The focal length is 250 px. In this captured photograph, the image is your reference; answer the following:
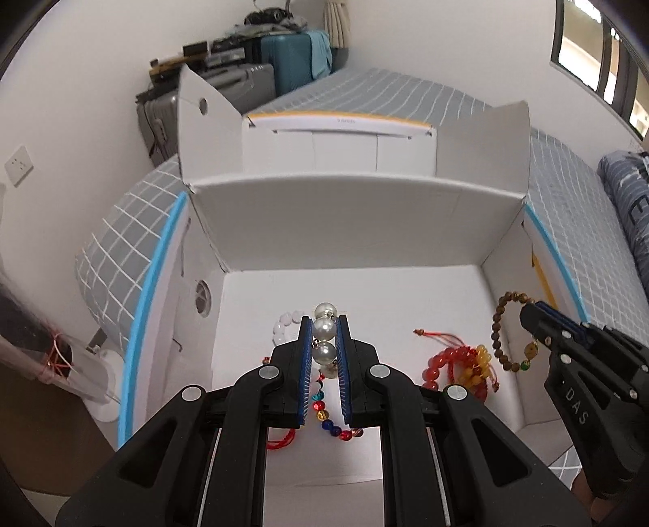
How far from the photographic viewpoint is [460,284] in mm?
270

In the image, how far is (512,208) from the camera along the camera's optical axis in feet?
0.671

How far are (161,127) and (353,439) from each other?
31.25 inches

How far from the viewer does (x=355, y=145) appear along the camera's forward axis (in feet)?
1.251

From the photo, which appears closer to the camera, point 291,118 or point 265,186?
point 265,186

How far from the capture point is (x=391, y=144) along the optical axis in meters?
0.384

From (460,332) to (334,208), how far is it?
187mm

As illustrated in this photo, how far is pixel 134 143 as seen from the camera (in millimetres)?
578

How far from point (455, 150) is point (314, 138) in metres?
0.235

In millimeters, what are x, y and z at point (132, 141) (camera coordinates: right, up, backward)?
(-630, 414, -569)

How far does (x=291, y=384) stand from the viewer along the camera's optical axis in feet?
0.237

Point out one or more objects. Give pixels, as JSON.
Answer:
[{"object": "red bead bracelet", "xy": [450, 360]}, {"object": "brown bead bracelet", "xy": [507, 328]}]

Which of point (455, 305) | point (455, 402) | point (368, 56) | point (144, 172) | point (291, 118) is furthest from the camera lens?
point (368, 56)

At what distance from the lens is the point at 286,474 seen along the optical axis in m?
0.155

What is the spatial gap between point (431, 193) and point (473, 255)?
12.9 cm

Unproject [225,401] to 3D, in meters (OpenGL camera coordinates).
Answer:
(-0.030, -0.042, -0.065)

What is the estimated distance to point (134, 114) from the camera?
514mm

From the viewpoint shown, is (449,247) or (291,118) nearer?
(449,247)
